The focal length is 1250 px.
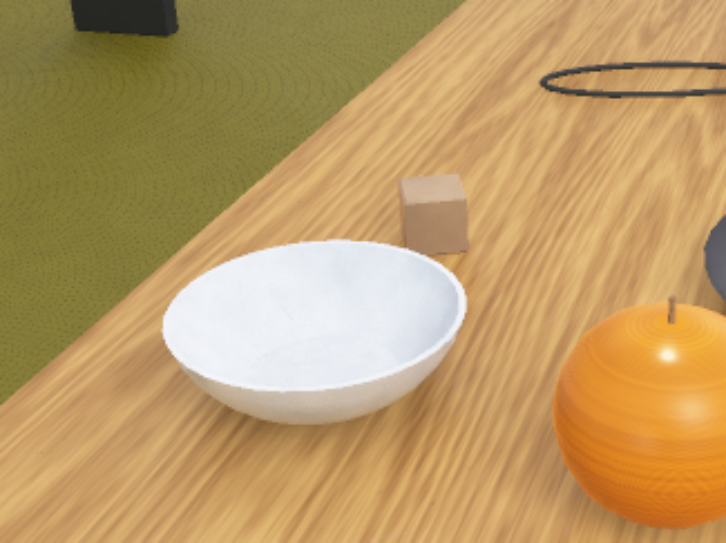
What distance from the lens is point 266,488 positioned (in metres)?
0.501

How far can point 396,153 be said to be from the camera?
798 millimetres

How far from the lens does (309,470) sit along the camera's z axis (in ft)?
1.670

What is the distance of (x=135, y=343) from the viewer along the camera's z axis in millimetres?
609

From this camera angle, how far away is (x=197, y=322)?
0.568m

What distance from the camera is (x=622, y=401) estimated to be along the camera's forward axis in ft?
1.391

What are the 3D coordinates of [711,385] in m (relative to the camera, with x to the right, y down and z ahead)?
(0.118, 0.039, 0.419)

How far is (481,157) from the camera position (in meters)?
0.782

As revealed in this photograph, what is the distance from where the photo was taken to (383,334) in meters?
0.585

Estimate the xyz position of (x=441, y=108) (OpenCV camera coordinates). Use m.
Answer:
(0.054, -0.113, 0.864)

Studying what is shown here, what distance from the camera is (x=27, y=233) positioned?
2.373 m
